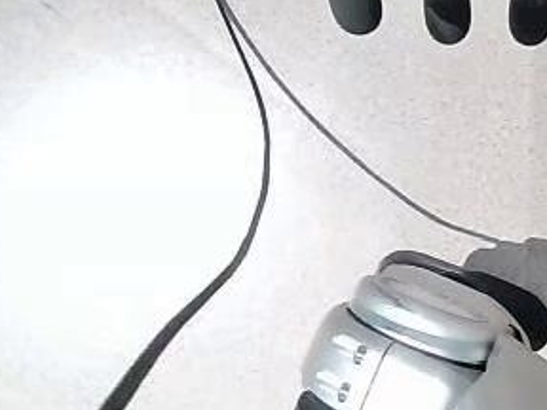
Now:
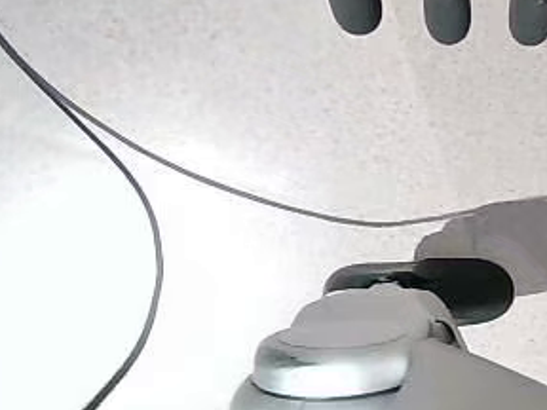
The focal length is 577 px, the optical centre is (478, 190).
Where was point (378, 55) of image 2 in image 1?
[508, 72]
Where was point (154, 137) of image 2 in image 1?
[290, 71]
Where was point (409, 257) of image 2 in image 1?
[460, 264]
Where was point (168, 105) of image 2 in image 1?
[311, 47]
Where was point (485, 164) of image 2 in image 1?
out of view
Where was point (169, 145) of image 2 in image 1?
[299, 82]
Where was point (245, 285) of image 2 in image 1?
[315, 232]
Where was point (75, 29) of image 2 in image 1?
out of view
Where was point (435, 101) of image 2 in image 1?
[543, 131]
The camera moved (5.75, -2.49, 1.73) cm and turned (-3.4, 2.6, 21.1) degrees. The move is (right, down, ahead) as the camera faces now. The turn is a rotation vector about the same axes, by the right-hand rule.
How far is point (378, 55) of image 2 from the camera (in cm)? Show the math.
In image 1: (508, 72)
Lens distortion: small
With the camera's turn undone = (508, 72) rotated by (3.4, -2.6, -21.1) degrees = (431, 38)
Disparity in x = 431 - 378 = 53 px
Pixels from centre = 431 - 478 = -47 px
Depth = (focal length * move right - pixels from centre * move ahead) / disparity = (577 * 5.75 - (-47) * 1.73) / 53 = (3317.75 - (-81.31)) / 53 = 3399.06 / 53 = 64.1 cm
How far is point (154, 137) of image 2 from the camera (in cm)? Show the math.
In image 1: (290, 71)
Lens distortion: too large to triangulate
Depth by eye ~ 59.9 cm
